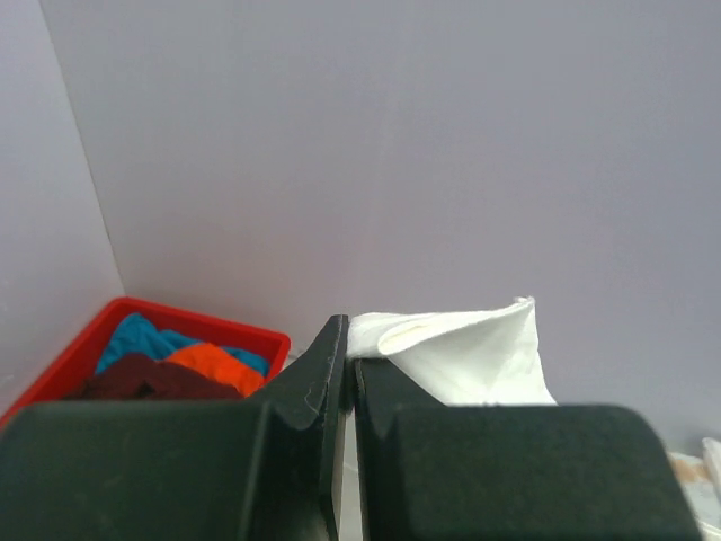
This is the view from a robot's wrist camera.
Please report the distance between the lens and the spot at <197, 129>. 0.531m
For the spot at <198, 152> and the spot at <425, 94>, how much farther from the camera is the first? 0.085m
Any idea how far the spot at <125, 387> is from the spot at <676, 469>? 0.809m
What distance is the spot at <125, 387> from the camera at? 0.584m
Compute the depth of the spot at <676, 469> in camera coordinates. 0.661m
What's the distance to the spot at <393, 399> from the camera position? 0.081m
Guess how far the spot at <55, 154> is from the lens. 0.519m
